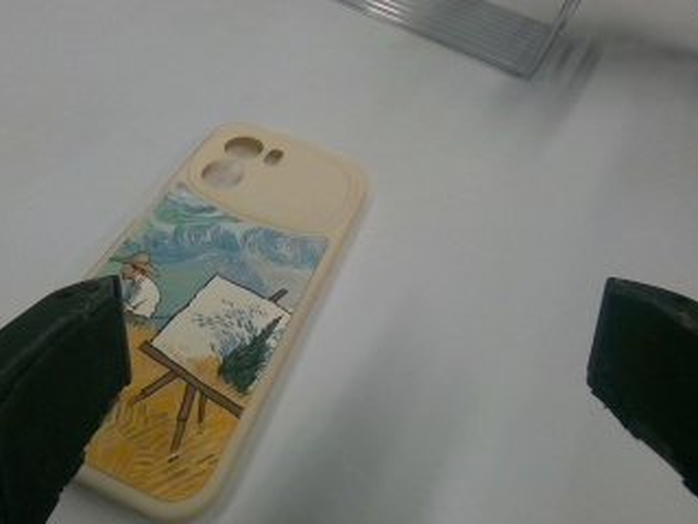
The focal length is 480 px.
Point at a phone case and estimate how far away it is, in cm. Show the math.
Pixel: (221, 258)
Edges: (99, 263), (284, 357)
Span in pixels = sqrt((284 - 99)**2 + (357 - 263)**2) = 208 px
Real span ~ 8.4 cm
Distance from the camera = focal length * real span / span in pixels = 480 * 8.4 / 208 = 19.4 cm
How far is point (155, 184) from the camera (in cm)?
22.7
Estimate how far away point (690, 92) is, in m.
0.348
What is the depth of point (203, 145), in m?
0.245
